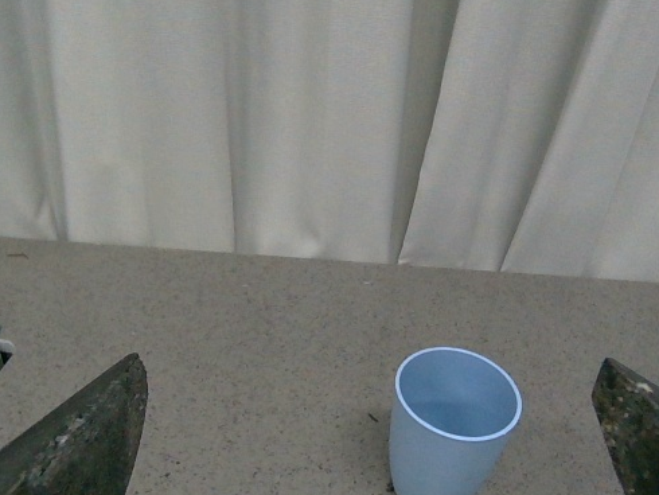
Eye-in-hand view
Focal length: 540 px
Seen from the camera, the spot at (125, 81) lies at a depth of 21.7 inches.
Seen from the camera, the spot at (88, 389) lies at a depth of 3.3 inches.
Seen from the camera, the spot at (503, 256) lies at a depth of 25.8 inches.
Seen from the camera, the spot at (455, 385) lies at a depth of 14.9 inches.
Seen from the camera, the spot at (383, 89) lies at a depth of 21.5 inches.
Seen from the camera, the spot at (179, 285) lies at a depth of 23.1 inches.
